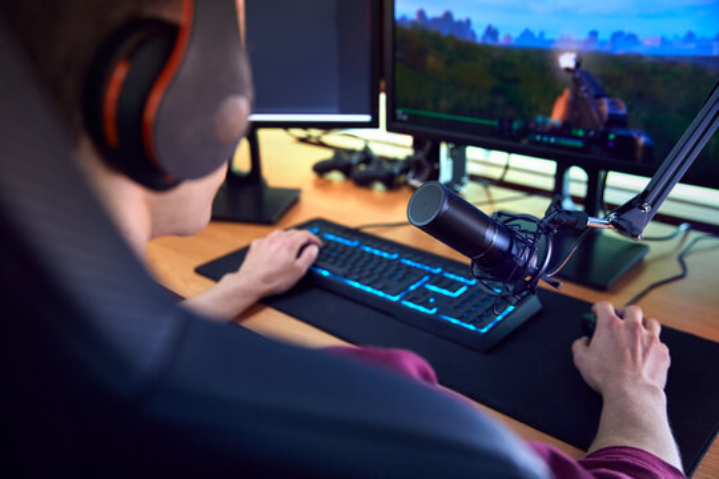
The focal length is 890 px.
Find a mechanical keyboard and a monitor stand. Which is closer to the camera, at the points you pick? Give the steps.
Mechanical keyboard: pixel (402, 286), depth ≈ 114.7 cm
Monitor stand: pixel (598, 244), depth ≈ 131.1 cm
Depths: 114.7 < 131.1
Closer: mechanical keyboard
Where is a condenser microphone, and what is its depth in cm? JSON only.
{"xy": [472, 233], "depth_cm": 88.2}
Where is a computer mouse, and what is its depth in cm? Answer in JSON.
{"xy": [591, 323], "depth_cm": 104.6}
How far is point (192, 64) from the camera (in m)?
0.655
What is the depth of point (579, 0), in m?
1.172
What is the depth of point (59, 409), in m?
0.576
